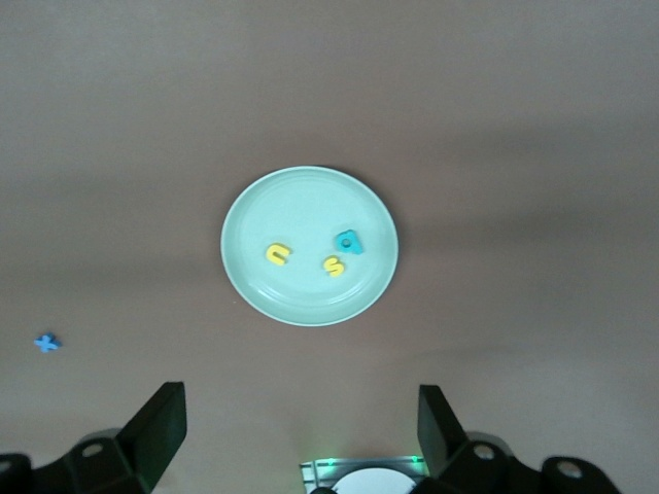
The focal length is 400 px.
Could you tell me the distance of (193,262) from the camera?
1.598ft

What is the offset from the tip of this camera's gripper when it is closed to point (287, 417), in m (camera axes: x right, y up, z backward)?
(-0.055, -0.193, -0.430)

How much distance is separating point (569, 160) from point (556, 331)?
22.8 centimetres

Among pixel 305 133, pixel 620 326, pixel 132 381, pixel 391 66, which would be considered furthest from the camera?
pixel 132 381

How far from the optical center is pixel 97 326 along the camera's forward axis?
1.742 ft

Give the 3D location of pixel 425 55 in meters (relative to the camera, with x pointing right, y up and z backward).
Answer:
(0.091, 0.189, -0.385)

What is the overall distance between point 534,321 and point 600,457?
0.299 meters

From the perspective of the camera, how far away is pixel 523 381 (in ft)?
1.815

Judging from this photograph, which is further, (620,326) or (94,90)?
(620,326)

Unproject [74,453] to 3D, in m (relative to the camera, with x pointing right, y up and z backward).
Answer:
(-0.067, -0.053, -0.102)

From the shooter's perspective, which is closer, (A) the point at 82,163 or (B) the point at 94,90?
(B) the point at 94,90

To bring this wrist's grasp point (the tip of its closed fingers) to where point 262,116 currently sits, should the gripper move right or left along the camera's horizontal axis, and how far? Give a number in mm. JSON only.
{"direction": "left", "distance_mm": 62}

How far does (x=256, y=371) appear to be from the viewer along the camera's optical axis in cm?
55.7

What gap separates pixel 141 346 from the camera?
54.4 cm

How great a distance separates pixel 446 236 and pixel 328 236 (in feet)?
0.448

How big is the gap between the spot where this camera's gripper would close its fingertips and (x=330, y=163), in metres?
0.308

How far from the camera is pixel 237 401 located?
1.912ft

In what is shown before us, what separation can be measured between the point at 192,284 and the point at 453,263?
324 millimetres

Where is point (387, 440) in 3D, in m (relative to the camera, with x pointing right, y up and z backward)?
(0.086, -0.297, -0.611)

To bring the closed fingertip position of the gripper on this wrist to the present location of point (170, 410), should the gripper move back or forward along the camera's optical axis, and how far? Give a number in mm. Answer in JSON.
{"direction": "back", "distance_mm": 28}

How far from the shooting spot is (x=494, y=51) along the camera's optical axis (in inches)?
15.07

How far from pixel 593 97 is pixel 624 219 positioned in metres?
0.149

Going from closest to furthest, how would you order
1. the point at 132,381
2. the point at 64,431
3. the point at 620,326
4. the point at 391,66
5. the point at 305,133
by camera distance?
the point at 391,66, the point at 305,133, the point at 620,326, the point at 132,381, the point at 64,431

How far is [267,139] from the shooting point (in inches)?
16.65

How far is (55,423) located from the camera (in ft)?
1.999

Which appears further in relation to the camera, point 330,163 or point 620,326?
point 620,326

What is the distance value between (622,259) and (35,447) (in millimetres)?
890
